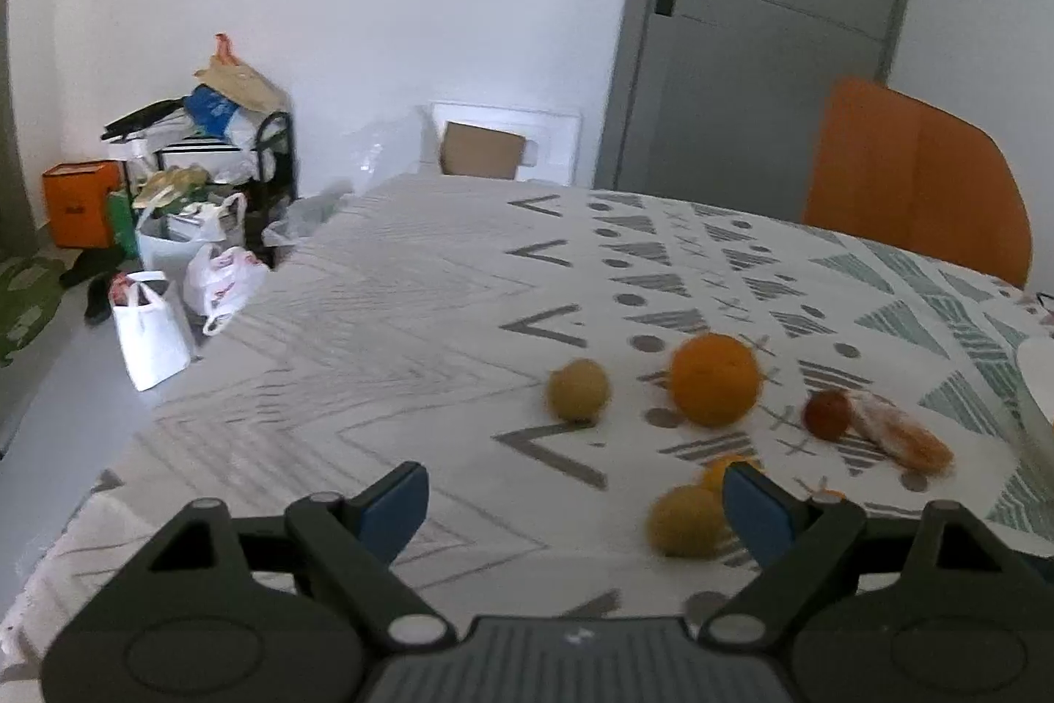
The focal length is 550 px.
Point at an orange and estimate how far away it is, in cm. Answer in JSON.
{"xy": [716, 381], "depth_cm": 22.6}
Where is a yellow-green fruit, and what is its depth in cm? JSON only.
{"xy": [577, 388], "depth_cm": 22.0}
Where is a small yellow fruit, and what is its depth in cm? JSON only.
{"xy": [708, 474], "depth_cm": 19.8}
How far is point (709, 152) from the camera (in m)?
1.594
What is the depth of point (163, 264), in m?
1.212
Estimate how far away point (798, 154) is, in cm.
159.6
